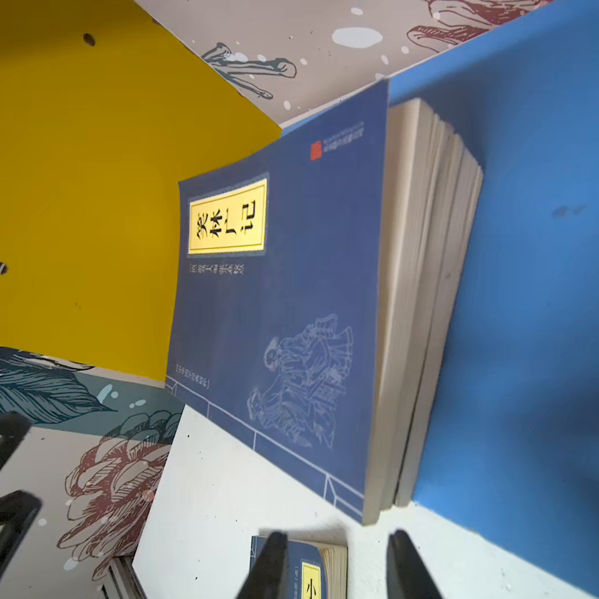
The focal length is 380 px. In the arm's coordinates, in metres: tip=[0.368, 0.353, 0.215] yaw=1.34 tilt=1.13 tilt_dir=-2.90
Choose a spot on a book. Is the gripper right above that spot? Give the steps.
Book: at (325, 231)
Where the gripper would land: (447, 544)
Gap right in the image ~ -0.002 m
Gap up in the image ~ 0.095 m
Image right, in the arm's axes = (cos(yaw), sin(yaw)) = (cos(1.34), sin(1.34)) = (0.229, 0.973)
Image up, in the arm's axes = (-sin(yaw), cos(yaw)) = (-0.973, 0.229)
Move = gap right * image right + gap up * image up = -0.002 * (0.229, 0.973) + 0.095 * (-0.973, 0.229) = (-0.093, 0.020) m
Target = tip + move = (0.368, 0.353) + (-0.093, 0.020) = (0.275, 0.373) m
Length of the move = sqrt((-0.093)**2 + 0.020**2) = 0.095 m
Lined up (within 0.02 m)? 0.095 >= 0.02, so no
